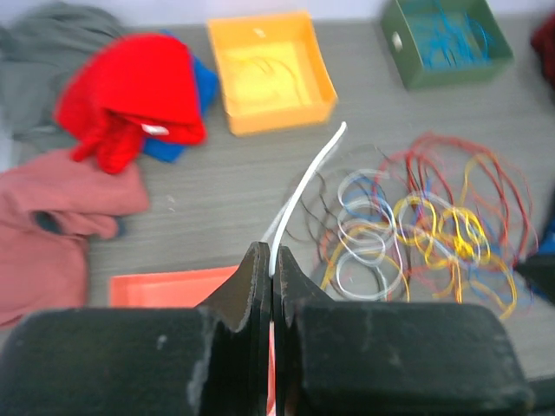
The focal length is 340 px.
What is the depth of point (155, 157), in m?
0.55
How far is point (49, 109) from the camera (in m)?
0.54
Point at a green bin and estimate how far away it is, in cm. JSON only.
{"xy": [419, 28], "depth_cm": 70.3}
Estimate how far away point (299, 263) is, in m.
0.52
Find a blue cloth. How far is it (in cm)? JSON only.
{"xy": [166, 152], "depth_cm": 54.5}
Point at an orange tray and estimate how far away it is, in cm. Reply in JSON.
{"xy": [276, 82], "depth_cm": 62.8}
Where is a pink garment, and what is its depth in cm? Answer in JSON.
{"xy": [43, 263], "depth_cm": 44.1}
